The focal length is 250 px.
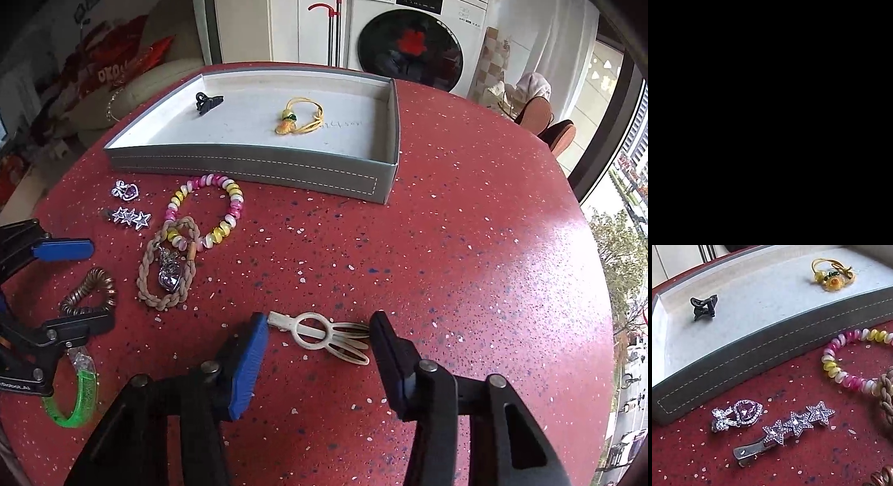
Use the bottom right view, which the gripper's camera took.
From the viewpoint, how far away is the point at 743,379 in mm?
182

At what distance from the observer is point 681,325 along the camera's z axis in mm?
281

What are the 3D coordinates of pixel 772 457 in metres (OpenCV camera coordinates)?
(-0.001, 0.051, 0.136)

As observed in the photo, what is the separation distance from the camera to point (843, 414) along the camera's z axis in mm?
143

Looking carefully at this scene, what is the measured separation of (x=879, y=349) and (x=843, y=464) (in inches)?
3.70

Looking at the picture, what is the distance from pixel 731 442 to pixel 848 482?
76 millimetres

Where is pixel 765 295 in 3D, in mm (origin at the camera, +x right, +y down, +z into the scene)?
(-11, -75, 268)

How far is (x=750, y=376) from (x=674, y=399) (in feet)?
0.19

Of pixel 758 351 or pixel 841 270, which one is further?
pixel 841 270

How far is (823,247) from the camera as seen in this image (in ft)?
1.13

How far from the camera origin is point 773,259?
1.104 ft

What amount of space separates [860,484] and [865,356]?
3.70 inches

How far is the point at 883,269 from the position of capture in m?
0.26

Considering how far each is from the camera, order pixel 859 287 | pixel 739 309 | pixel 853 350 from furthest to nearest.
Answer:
1. pixel 739 309
2. pixel 859 287
3. pixel 853 350

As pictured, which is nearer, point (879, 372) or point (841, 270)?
point (879, 372)

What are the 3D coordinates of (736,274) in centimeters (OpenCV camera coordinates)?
(-5.6, -12.5, 33.3)

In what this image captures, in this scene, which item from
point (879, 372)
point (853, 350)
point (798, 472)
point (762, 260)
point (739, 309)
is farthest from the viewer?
point (762, 260)

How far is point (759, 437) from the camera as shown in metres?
0.15

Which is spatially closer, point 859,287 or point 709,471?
point 709,471

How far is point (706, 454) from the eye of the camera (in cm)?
15.2

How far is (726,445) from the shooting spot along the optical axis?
0.497ft

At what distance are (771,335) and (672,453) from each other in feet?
0.34

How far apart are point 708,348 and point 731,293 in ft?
0.33
